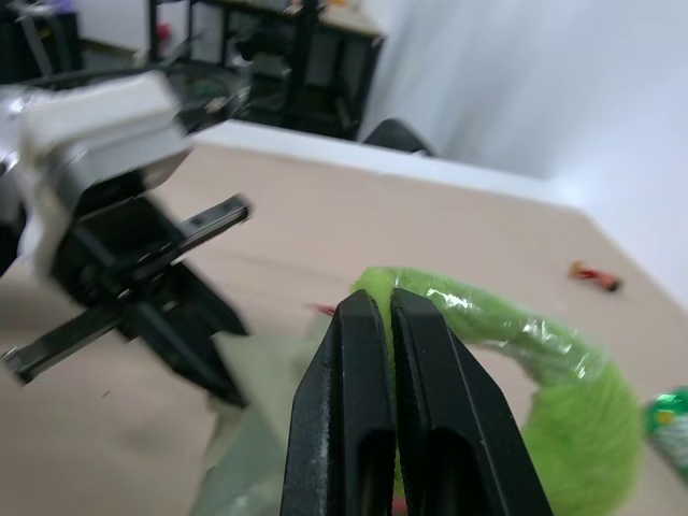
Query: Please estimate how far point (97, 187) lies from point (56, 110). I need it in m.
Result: Straight-line distance, point (97, 187) to point (56, 110): 0.024m.
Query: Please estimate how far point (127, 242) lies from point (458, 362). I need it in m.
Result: Straight-line distance, point (127, 242) to point (458, 362): 0.137m.
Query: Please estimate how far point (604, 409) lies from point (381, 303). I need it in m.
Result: Straight-line distance, point (604, 409) to point (381, 303): 0.066m.
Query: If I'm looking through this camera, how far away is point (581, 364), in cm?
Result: In camera coordinates, point (581, 364) has a depth of 10.8cm.
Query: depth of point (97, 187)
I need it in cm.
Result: From the viewpoint of this photo, point (97, 187) is 13.1cm away.
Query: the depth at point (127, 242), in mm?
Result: Point (127, 242) has a depth from the camera of 160mm.
